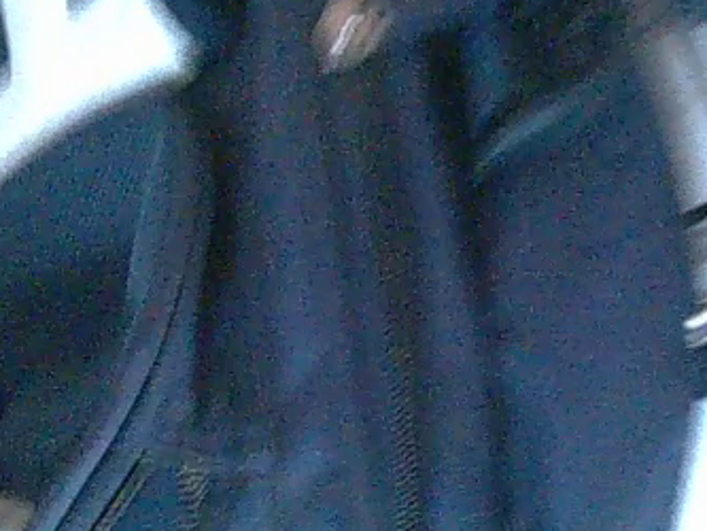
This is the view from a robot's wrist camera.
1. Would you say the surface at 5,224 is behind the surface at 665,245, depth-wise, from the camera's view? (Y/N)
Y
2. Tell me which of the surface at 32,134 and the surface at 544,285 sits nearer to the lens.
the surface at 544,285
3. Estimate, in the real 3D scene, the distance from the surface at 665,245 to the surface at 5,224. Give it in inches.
7.1 inches
